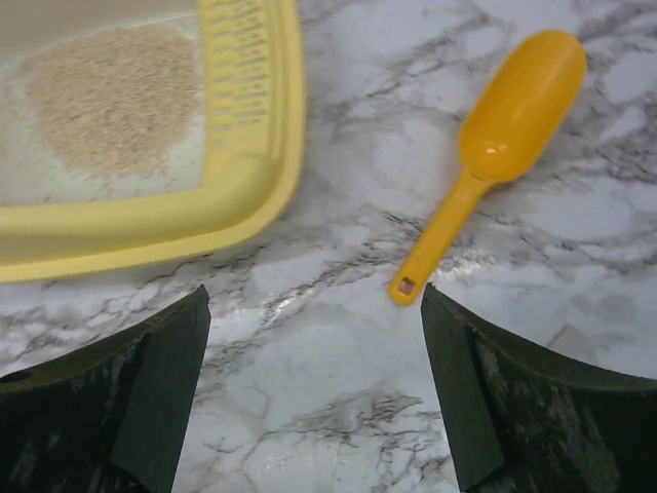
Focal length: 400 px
where is the yellow scoop seen at (507, 130) relative to the handle seen at (459, 204) in camera left/right, up/down, forward/back terms?
[a] left by 3 cm / down by 5 cm / back by 1 cm
[b] right by 3 cm / down by 5 cm / back by 1 cm
[c] right by 3 cm / up by 5 cm / back by 1 cm
[d] left by 3 cm / up by 5 cm / back by 1 cm
[c]
For grasp planning: is the width of the handle less than 0.8 cm?
[a] No
[b] Yes
[a]
